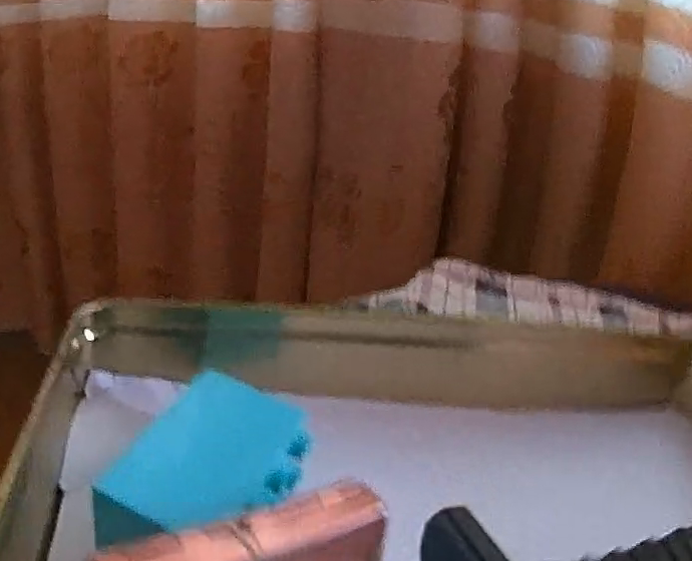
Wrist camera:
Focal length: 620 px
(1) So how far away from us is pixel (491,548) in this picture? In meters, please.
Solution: 0.093 m
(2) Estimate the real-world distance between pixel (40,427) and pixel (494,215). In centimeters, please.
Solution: 51.3 cm
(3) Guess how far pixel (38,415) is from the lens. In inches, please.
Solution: 5.8 in
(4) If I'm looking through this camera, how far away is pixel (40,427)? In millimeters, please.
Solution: 151 mm
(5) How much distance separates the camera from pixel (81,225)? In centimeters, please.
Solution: 92.1 cm
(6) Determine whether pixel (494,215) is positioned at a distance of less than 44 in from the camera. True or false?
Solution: true
